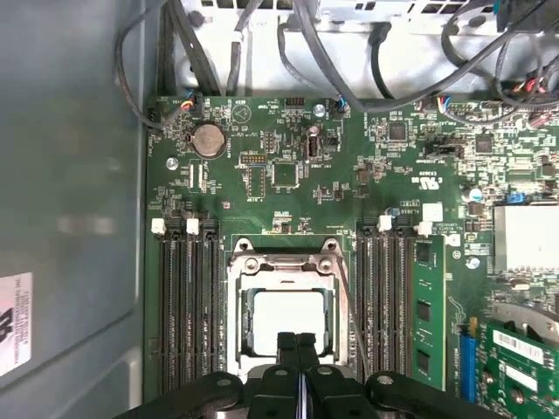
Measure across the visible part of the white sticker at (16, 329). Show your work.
True span ≈ 3.0 cm
Edge pixels: (16, 275), (16, 367)
Apparent span = 367 - 275 = 92 px
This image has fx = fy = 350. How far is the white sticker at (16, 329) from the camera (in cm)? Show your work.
Distance from the camera = focal length * true span / apparent span = 350 * 3.0 / 92 = 11.4 cm
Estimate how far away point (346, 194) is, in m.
0.224
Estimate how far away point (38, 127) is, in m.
0.121
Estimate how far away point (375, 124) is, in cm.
22.7
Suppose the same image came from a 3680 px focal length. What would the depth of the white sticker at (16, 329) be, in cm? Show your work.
Distance from the camera = focal length * true span / apparent span = 3680 * 3.0 / 92 = 120.0 cm
